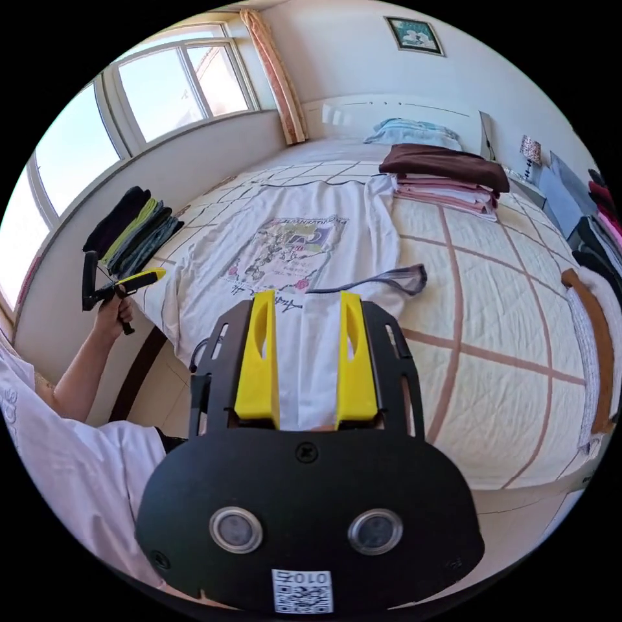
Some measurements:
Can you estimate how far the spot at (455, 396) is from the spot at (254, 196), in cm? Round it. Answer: 78 centimetres
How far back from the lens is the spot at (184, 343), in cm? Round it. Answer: 33 centimetres
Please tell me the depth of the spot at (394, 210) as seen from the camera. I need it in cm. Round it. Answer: 35 centimetres
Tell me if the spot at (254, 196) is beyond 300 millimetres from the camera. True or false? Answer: true
